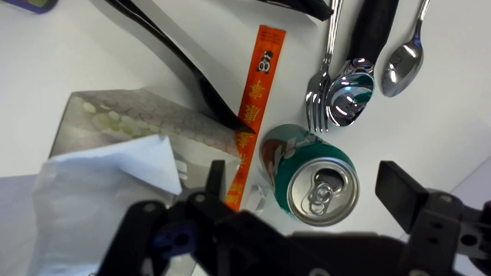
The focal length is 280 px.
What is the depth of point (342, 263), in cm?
8.4
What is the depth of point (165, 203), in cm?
18.8
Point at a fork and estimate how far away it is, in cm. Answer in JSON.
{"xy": [319, 82], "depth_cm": 31.0}
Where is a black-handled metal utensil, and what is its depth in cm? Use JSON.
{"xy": [351, 87], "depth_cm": 28.9}
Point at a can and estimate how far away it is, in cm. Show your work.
Position in the image: (309, 167)
Edges: (285, 211), (326, 142)
Size in pixels = √((326 − 285)² + (211 − 142)²) = 80 px
Physical size ≈ 6.1 cm
Depth = focal length × physical size / size in pixels = 280 × 6.1 / 80 = 21.4 cm
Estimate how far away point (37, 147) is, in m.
0.308
